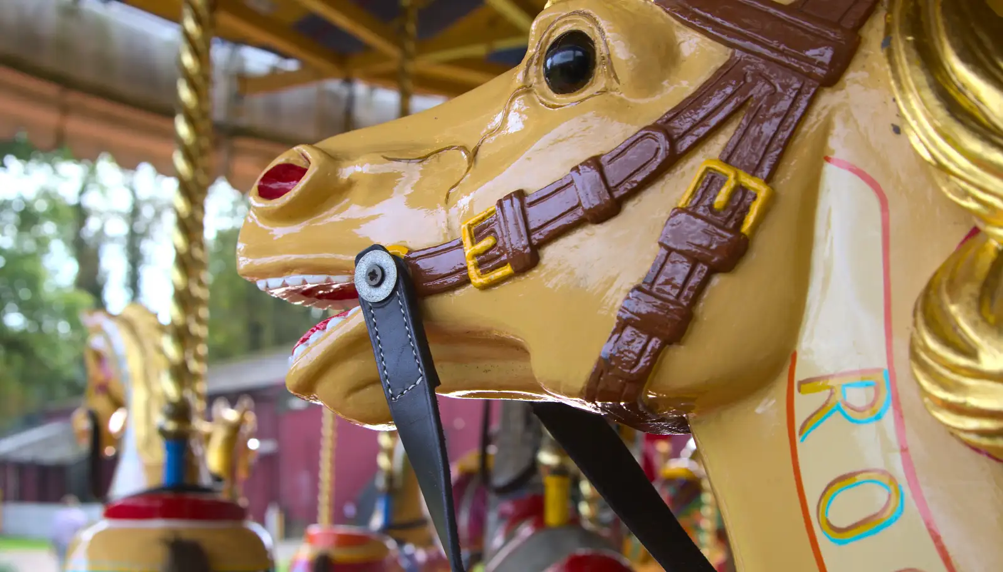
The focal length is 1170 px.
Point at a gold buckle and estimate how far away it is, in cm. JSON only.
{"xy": [730, 190], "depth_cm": 93.3}
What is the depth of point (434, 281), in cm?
99.1
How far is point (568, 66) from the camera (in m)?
0.983
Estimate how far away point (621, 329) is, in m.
0.943
